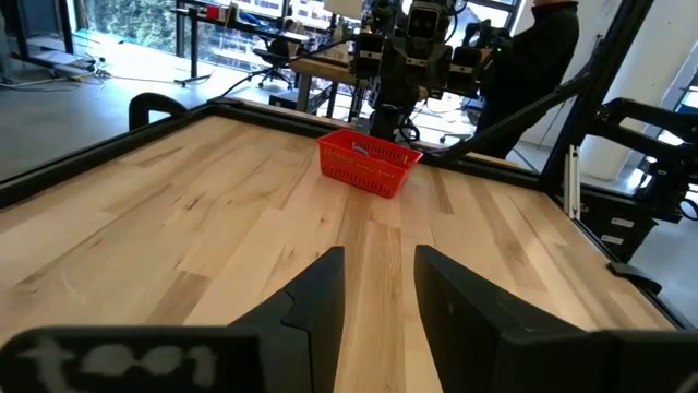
Prompt: Is the small red square plastic bin located at (364, 162) small enough across to fit a 90 millimetres opening? Return JSON.
Response: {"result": false}

